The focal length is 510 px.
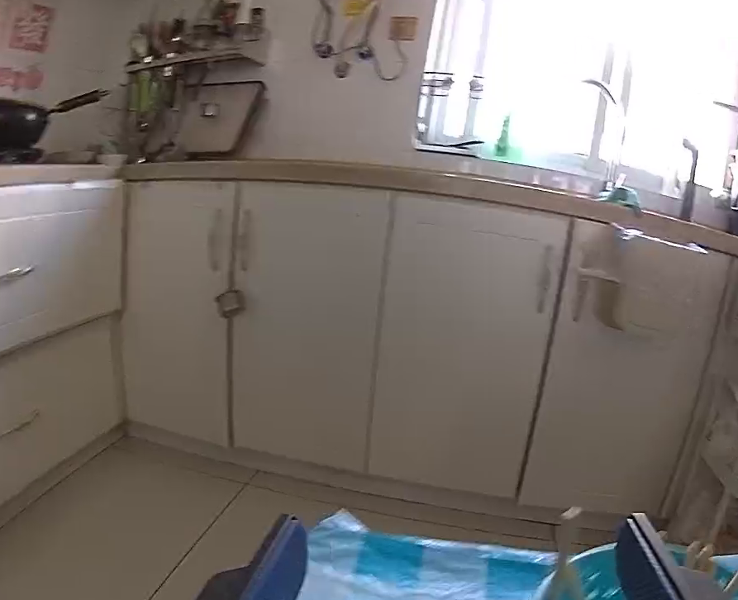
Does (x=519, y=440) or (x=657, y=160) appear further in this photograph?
(x=657, y=160)

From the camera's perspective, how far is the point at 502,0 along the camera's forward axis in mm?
1475

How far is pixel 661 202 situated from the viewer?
4.599 feet

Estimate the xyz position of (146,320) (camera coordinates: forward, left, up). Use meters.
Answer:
(1.256, 0.588, -0.032)

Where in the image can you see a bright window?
[595, 2]

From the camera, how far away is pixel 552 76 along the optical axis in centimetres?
146.6

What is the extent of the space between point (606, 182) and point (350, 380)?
905 mm

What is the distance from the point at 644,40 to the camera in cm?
137.0

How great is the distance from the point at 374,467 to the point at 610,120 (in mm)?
1257

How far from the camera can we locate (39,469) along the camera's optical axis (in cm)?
101.3

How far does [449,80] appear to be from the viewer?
5.021 feet

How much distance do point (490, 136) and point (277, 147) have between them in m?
0.687

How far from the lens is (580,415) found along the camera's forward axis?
3.337ft

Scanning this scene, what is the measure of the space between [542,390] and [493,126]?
911 millimetres

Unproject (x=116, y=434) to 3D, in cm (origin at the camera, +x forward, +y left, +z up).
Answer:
(133.2, 75.5, -35.3)

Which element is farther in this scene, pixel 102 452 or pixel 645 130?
pixel 645 130

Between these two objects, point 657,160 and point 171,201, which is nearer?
point 171,201

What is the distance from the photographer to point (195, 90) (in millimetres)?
1573
